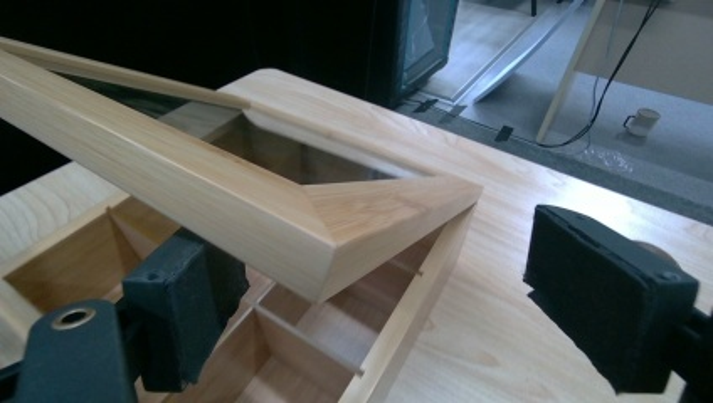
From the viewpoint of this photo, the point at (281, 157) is 1.1 feet away.
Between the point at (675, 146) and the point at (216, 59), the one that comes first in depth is the point at (216, 59).
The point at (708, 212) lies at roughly 4.4 feet from the camera.
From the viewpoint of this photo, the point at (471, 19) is 8.8 feet away.
